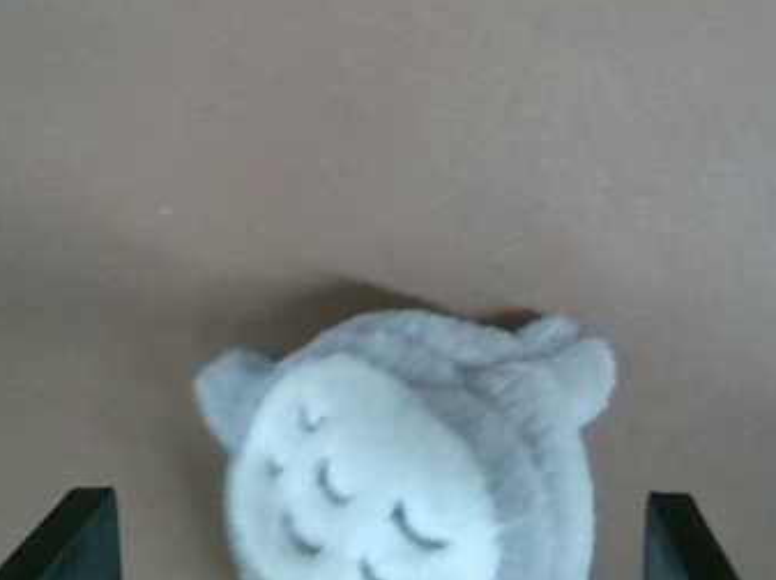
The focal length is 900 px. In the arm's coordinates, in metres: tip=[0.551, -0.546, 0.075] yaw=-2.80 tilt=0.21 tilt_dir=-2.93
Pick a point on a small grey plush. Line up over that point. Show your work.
Small grey plush: at (401, 516)
Going straight down, the gripper lands at: (371, 509)
Error right in the picture ≈ 0.006 m
Error up in the picture ≈ -0.002 m
Picture right, in the arm's axes = (cos(yaw), sin(yaw)) = (cos(-2.80), sin(-2.80)) = (-0.942, -0.335)
Picture up, in the arm's axes = (-sin(yaw), cos(yaw)) = (0.335, -0.942)
Move = error right * picture right + error up * picture up = 0.006 * (-0.942, -0.335) + (-0.002) * (0.335, -0.942) = (-0.006, 0.000) m
Goal = tip + move = (0.551, -0.546) + (-0.006, 0.000) = (0.545, -0.546) m
Length of the move = sqrt((-0.006)^2 + 0.000^2) = 0.006 m
Lined up to begin with (within 0.02 m)? 0.006 < 0.02, so yes
